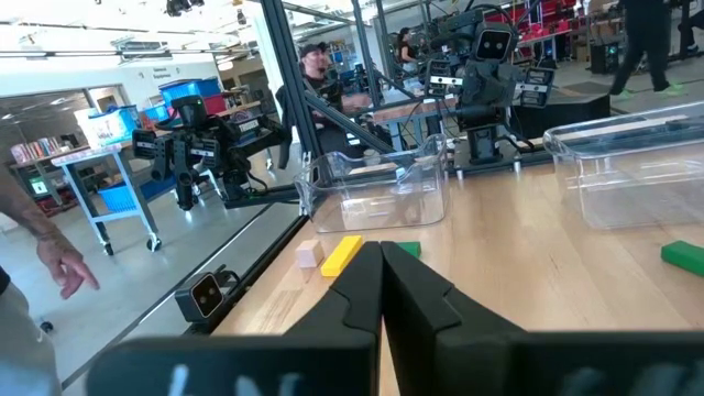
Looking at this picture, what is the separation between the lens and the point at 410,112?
1902mm

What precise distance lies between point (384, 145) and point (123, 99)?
4933 mm

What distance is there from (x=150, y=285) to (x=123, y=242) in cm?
127.9

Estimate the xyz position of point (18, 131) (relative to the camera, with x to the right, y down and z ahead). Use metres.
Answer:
(-3.919, -0.740, 4.125)

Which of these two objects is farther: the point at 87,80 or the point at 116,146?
the point at 87,80

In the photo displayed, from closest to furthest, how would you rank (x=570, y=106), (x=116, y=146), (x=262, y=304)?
(x=262, y=304), (x=570, y=106), (x=116, y=146)

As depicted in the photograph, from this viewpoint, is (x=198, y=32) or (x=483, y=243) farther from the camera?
(x=198, y=32)

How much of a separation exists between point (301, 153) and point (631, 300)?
0.63 metres

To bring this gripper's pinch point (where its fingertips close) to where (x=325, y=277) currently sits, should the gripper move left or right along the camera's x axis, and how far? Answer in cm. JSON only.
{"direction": "left", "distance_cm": 4.3}

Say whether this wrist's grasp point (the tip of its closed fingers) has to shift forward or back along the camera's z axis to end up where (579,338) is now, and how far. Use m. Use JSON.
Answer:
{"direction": "back", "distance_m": 0.075}

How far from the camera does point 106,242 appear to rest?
3.33 m

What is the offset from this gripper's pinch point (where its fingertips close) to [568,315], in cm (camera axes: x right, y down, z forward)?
(18.3, 8.9, 20.0)

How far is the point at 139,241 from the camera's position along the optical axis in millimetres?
3364

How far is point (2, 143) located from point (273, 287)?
525.6 centimetres

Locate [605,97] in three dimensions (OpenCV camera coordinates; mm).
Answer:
(1588, -600, 2160)

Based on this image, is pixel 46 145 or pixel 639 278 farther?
pixel 46 145

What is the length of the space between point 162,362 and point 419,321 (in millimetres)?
46

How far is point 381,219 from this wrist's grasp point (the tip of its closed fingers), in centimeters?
46.3

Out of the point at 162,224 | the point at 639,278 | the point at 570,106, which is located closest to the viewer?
the point at 639,278

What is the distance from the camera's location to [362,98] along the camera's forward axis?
6.944ft

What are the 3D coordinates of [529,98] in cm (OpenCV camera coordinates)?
(28.6, -15.2, 55.7)

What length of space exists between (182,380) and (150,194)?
145.53 inches

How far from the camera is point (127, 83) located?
4479 mm

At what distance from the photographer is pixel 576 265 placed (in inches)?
14.51

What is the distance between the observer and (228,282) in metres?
0.50

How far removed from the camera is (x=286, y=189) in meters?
0.89

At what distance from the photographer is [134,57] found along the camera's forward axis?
447.3 centimetres
